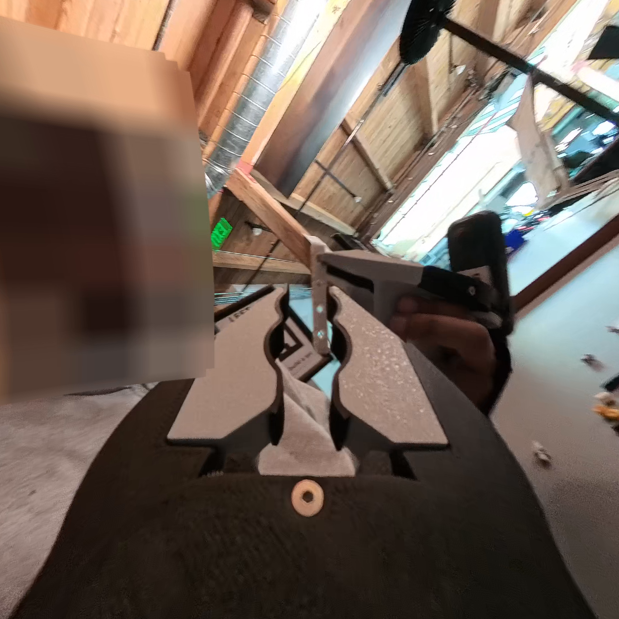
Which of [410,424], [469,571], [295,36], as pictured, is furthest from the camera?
[295,36]

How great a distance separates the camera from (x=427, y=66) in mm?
3746

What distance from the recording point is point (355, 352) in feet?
0.29

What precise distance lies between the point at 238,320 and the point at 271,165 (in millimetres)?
2728

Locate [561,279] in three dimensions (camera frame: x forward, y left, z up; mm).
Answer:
(592, -550, 64)

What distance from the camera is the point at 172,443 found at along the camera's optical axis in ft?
0.20

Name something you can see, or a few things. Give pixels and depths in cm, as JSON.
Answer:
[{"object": "tabletop", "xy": [579, 302], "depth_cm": 42.4}, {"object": "green sign", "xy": [221, 233], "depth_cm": 319.6}]

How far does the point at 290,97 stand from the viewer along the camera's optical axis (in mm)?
2295

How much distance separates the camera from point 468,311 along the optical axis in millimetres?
209

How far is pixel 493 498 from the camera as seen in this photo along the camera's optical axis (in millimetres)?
53

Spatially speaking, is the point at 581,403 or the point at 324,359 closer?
the point at 581,403

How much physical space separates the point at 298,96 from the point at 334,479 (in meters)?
2.92

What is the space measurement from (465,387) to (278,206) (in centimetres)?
236.6

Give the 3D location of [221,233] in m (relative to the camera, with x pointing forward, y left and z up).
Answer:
(3.196, 1.042, 0.887)

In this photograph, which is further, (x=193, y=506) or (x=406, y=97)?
(x=406, y=97)

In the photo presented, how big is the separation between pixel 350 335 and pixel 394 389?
1.05 inches

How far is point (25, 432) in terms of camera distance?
202 millimetres

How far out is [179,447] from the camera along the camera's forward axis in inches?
2.43
